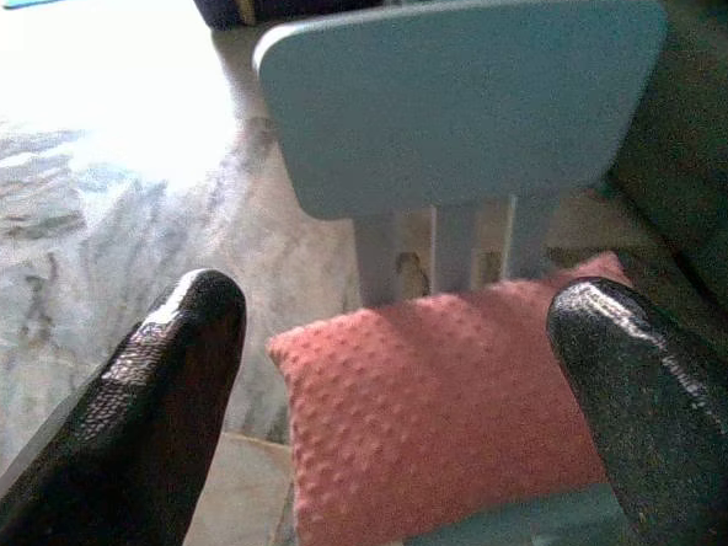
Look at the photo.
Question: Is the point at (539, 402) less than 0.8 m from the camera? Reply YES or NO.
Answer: YES

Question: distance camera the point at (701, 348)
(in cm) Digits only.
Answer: 7.2

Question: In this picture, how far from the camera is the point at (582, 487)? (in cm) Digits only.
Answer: 47.7

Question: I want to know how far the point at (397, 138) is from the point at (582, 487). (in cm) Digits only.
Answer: 37.3

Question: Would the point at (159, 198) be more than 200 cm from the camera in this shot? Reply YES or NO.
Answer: NO

